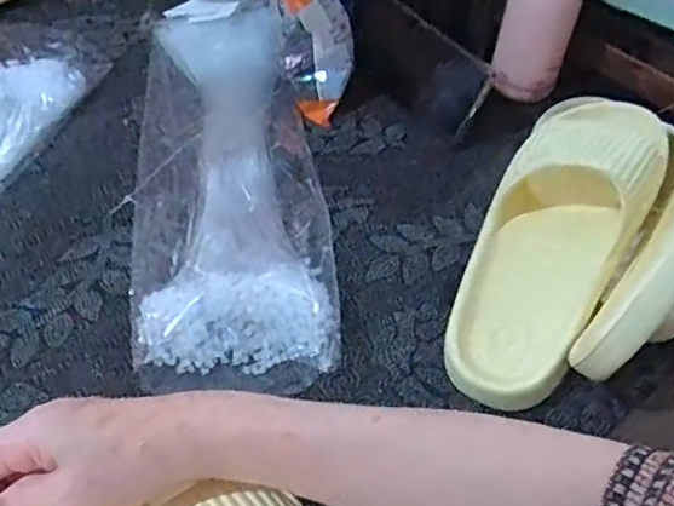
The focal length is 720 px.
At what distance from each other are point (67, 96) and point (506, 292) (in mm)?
430

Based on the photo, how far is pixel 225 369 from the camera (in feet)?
1.570

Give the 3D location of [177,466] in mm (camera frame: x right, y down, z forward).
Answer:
(-76, 102, 352)

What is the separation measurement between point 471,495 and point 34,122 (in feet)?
1.617

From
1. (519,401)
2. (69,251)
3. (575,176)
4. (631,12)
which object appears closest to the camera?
(519,401)

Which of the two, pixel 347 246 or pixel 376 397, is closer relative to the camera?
pixel 376 397

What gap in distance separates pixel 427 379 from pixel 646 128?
0.781 feet

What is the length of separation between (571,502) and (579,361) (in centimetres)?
12.3

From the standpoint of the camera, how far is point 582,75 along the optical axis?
0.730 meters

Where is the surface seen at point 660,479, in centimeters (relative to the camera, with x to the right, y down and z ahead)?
(13.9, 9.8, 30.2)

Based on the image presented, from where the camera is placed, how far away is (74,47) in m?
0.716

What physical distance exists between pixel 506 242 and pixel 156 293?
0.240 m

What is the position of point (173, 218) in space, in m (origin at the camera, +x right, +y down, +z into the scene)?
(-0.125, -0.027, 0.565)

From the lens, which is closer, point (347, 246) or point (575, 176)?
point (575, 176)

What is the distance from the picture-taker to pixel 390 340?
0.497m

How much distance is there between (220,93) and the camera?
68.0cm

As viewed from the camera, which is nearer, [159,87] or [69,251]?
[69,251]

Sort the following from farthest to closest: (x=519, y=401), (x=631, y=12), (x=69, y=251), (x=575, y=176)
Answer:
1. (x=631, y=12)
2. (x=69, y=251)
3. (x=575, y=176)
4. (x=519, y=401)

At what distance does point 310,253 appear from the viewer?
0.532 metres

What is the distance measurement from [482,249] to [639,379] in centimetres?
13.3

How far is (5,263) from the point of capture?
0.544 m

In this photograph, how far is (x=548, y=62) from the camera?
2.167 feet

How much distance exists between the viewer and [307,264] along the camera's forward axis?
0.523 meters
